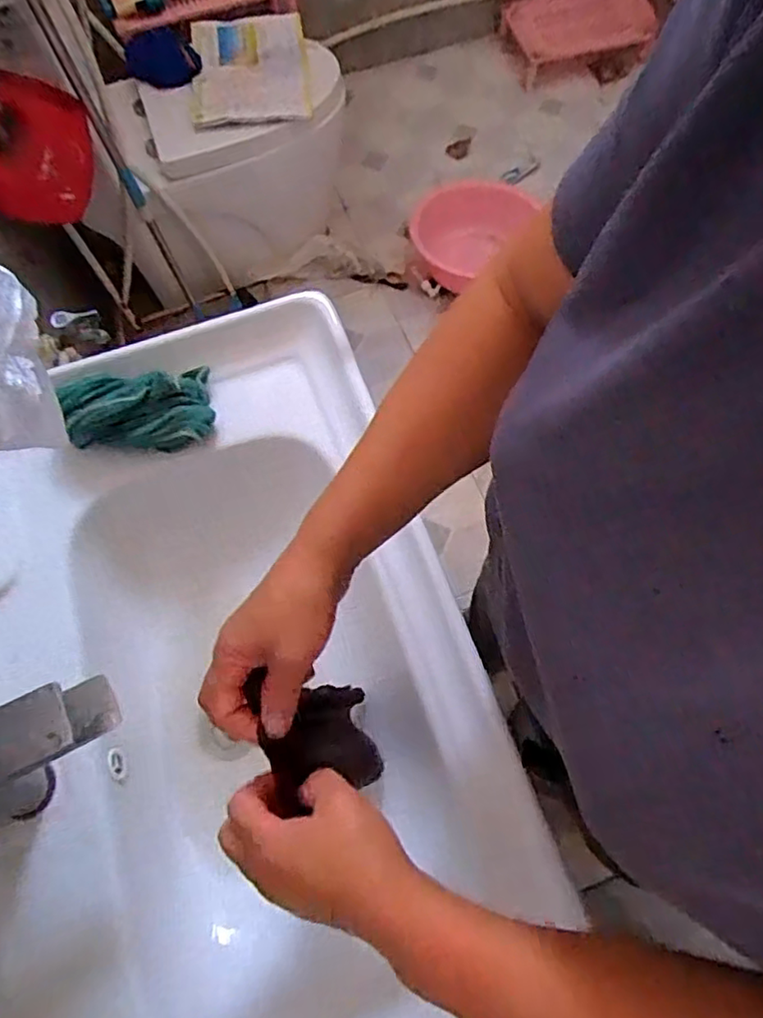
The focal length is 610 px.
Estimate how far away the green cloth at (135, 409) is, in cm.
64.0
